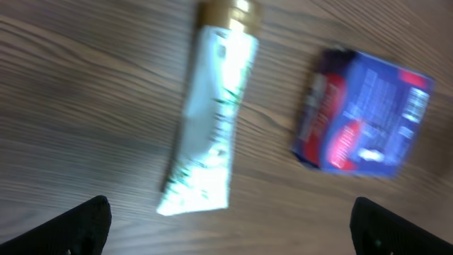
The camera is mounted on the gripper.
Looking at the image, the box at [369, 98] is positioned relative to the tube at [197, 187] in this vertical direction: up.
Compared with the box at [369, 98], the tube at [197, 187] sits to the left in the photo.
